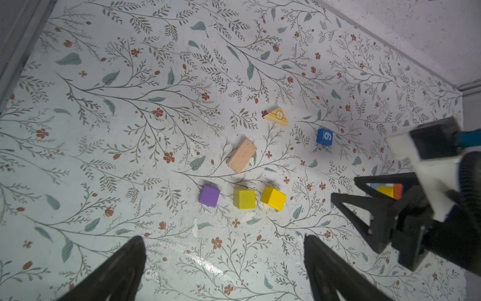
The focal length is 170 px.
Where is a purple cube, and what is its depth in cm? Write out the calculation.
Pixel: (209, 193)
Edges: (200, 193), (218, 198)
Span in the image = √((218 - 200)² + (198 - 193)²) = 19 px
Actual span ≈ 3.1 cm
Distance from the camera = focal length · actual span / span in the image = 170 · 3.1 / 19 = 27.7 cm
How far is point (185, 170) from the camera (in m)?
0.30
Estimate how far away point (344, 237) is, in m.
0.38
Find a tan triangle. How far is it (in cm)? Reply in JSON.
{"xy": [276, 116], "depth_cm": 34.8}
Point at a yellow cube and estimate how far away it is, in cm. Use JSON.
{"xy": [273, 198], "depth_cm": 30.8}
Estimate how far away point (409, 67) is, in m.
0.52
